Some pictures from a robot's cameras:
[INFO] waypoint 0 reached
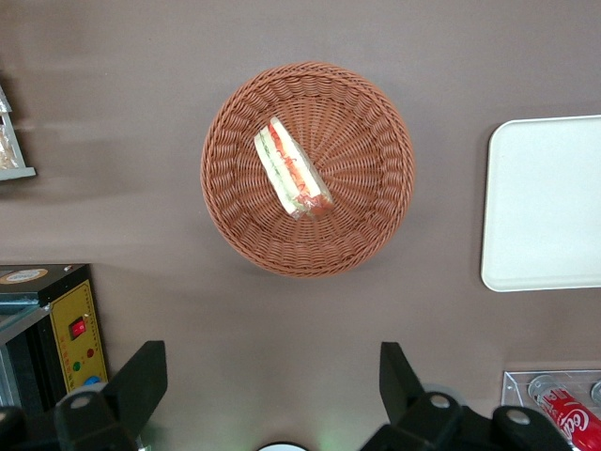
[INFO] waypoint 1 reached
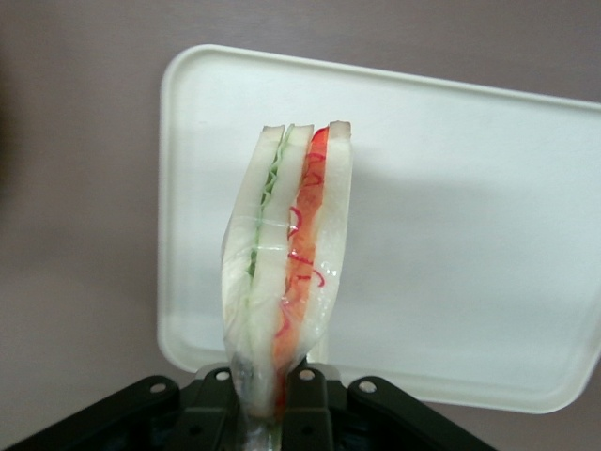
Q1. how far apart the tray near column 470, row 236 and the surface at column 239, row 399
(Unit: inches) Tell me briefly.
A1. Just about 9.4 inches.

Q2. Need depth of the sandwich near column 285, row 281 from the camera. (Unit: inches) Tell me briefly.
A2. Looks like 5.0 inches.

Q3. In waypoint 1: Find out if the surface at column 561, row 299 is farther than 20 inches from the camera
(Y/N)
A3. N.

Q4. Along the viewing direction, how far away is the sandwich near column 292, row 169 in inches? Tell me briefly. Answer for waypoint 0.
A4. Maybe 17.8 inches.

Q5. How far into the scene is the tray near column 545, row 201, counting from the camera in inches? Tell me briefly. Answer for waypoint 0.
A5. It's roughly 21.7 inches from the lens.

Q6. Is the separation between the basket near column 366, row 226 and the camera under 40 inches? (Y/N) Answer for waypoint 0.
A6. Y.

